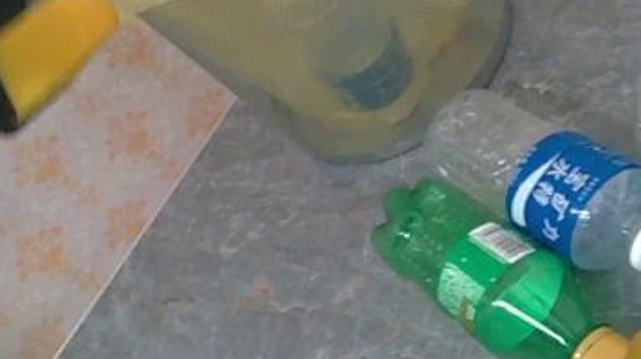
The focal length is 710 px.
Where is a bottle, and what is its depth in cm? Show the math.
Position in the image: (585, 199)
Edge pixels: (540, 240), (600, 146)
Size in the image = √((600 − 540)² + (240 − 146)²) = 112 px
Actual size ≈ 5.8 cm
Distance = focal length × actual size ÷ size in the image = 710 × 5.8 ÷ 112 = 36.8 cm
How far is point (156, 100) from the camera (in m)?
0.728
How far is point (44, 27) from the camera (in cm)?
28.1
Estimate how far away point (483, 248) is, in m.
0.367
